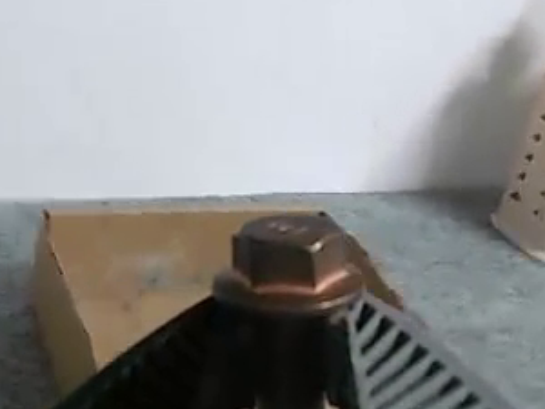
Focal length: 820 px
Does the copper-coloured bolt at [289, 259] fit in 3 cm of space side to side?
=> yes
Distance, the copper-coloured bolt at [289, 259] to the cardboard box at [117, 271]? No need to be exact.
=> 32 cm
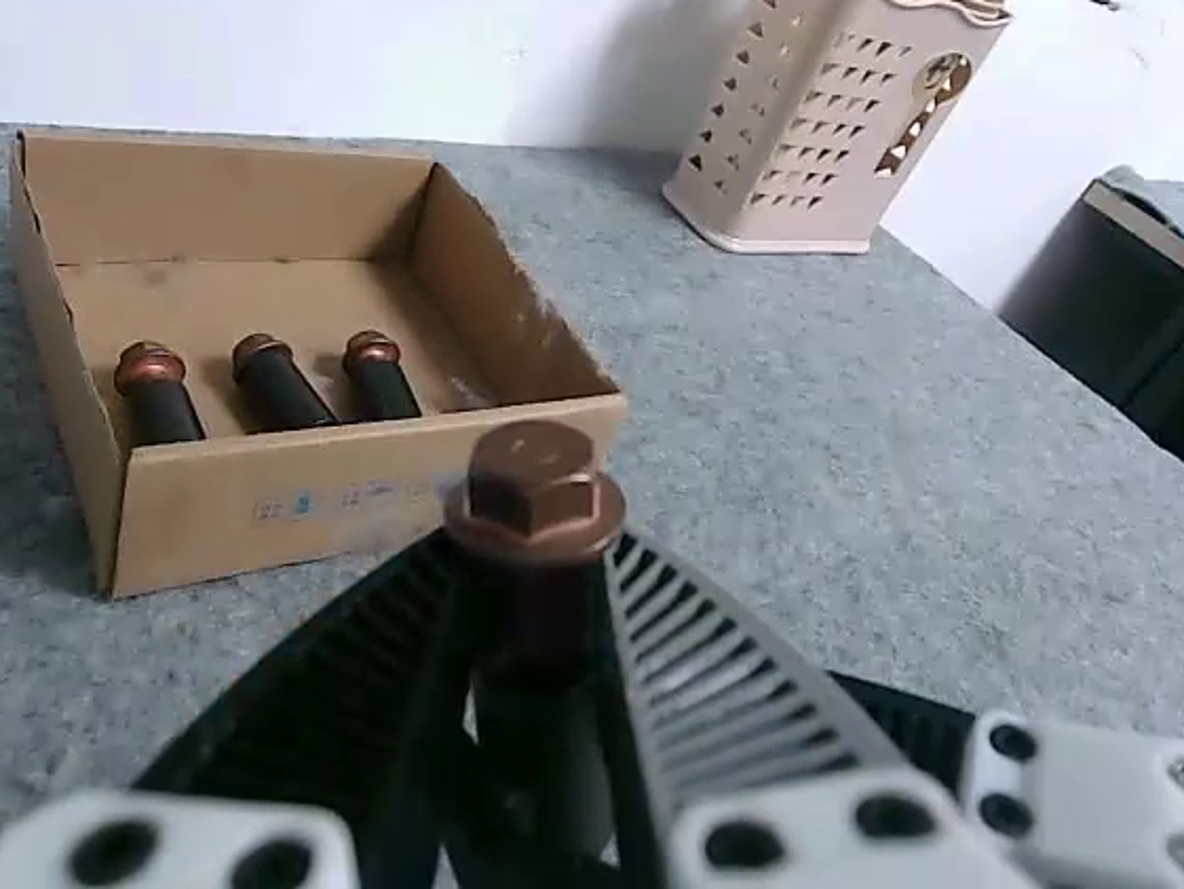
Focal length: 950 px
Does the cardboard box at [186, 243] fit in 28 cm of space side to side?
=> yes
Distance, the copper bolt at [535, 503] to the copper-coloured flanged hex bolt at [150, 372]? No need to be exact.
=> 22 cm
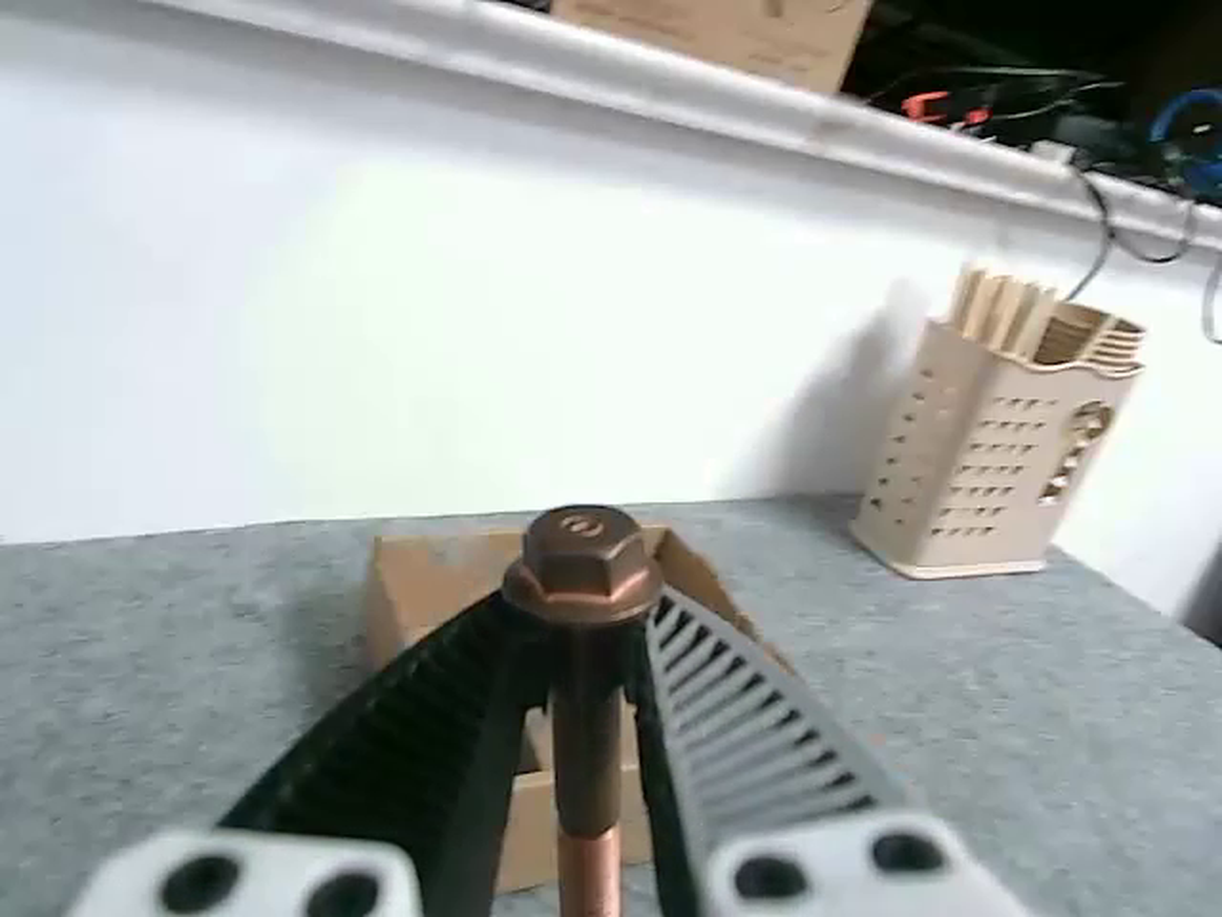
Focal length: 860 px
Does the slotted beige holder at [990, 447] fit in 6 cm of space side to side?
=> no
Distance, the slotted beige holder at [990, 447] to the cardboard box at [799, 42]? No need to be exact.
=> 28 cm
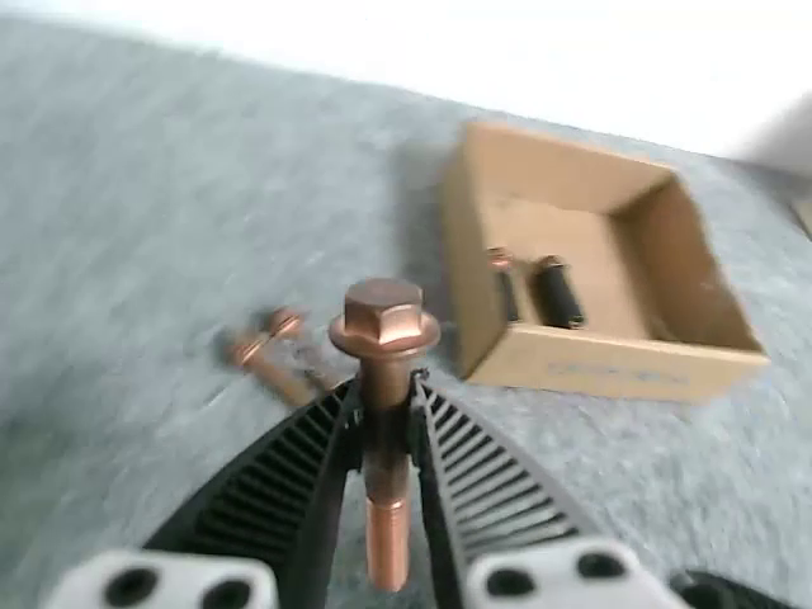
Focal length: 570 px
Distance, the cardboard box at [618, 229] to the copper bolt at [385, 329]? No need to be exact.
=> 35 cm
